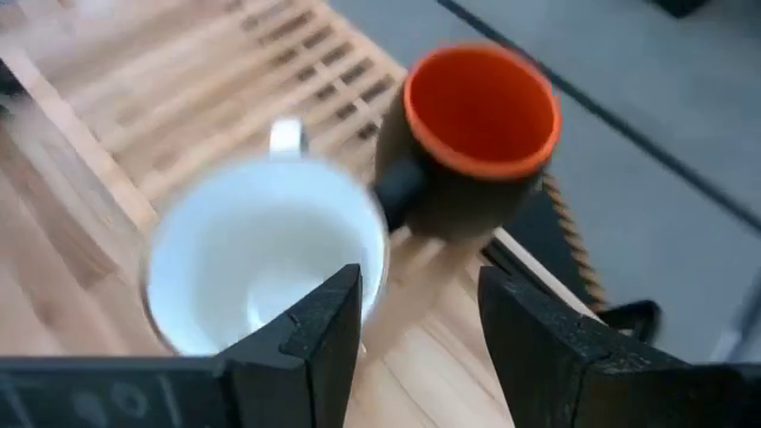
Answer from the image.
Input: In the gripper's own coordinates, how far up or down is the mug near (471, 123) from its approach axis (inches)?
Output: Up 1.0 in.
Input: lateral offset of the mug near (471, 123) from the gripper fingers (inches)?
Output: Right 1.6 in.
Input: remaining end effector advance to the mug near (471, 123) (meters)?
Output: Around 0.147 m.
